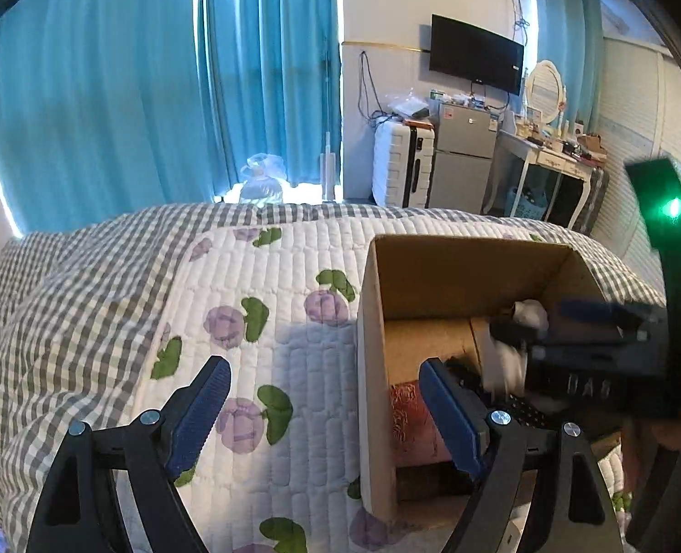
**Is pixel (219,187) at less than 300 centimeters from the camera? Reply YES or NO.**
YES.

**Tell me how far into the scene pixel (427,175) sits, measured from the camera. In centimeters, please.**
154.8 centimeters.

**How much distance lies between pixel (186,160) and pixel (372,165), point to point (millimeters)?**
1253 millimeters.

